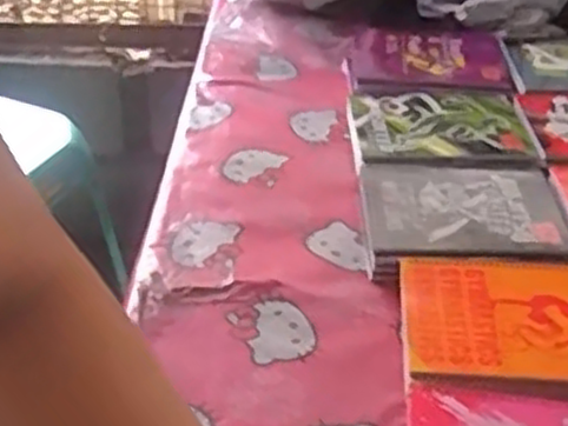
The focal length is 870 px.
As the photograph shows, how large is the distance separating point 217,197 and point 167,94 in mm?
756

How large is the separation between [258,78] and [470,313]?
0.528 m

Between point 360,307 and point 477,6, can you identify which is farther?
point 477,6

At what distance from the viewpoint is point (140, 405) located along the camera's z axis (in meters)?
0.405

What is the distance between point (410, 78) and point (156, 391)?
30.69 inches

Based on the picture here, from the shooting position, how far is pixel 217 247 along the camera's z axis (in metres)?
0.880

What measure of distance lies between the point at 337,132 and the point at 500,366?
423 mm

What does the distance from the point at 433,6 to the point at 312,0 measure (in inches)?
6.91

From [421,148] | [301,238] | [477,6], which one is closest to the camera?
[301,238]

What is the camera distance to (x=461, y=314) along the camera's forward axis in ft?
2.501

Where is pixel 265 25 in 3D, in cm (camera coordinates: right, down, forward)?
(-2.7, -27.2, 127.0)

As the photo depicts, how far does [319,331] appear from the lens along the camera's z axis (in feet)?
2.584

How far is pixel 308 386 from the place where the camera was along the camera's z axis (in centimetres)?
73.9

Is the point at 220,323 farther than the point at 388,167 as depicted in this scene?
No

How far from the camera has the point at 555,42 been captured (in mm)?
1188

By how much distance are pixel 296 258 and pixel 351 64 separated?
40.1cm

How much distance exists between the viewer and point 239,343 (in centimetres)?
77.3

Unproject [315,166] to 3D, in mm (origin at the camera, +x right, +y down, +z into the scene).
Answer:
(36, -53, 996)

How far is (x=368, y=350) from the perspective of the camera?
30.60 inches

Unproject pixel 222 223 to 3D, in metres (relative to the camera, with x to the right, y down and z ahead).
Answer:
(-0.065, 0.011, 0.911)

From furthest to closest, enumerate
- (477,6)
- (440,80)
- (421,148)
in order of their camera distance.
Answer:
(477,6), (440,80), (421,148)

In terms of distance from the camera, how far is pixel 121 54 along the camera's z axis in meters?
1.645

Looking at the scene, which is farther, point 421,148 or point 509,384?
point 421,148
